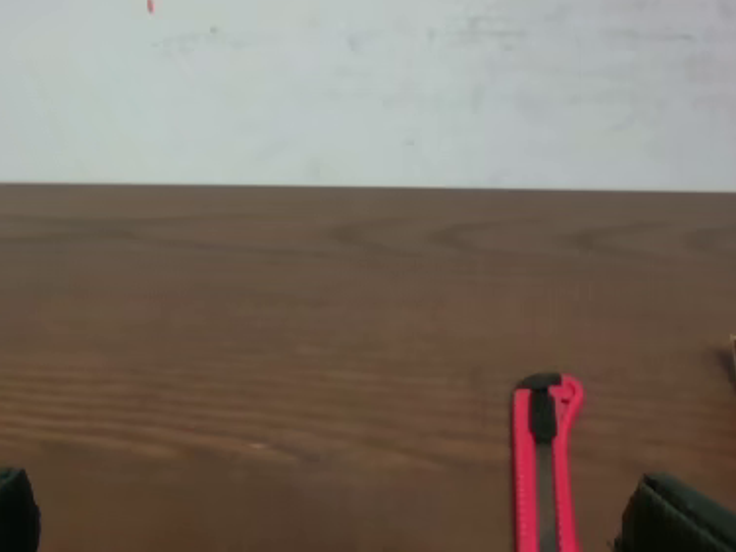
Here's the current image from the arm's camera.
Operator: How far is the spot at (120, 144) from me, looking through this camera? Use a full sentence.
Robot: The distance from the camera to the spot at (120, 144) is 0.579m.
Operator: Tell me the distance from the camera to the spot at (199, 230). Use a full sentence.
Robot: The photo places the spot at (199, 230) at a depth of 0.537m.
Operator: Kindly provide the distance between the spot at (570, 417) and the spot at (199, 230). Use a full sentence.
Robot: Going straight from the spot at (570, 417) to the spot at (199, 230) covers 0.335m.
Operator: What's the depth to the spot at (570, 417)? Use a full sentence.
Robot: The range from the camera to the spot at (570, 417) is 0.347m.
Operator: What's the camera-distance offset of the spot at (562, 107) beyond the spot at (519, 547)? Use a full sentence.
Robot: Behind the spot at (519, 547), at a greater camera distance, sits the spot at (562, 107), by 0.280m.
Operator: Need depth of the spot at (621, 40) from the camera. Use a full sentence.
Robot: The scene depth at the spot at (621, 40) is 0.529m.
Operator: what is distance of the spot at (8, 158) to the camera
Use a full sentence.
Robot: The range from the camera to the spot at (8, 158) is 0.589m.
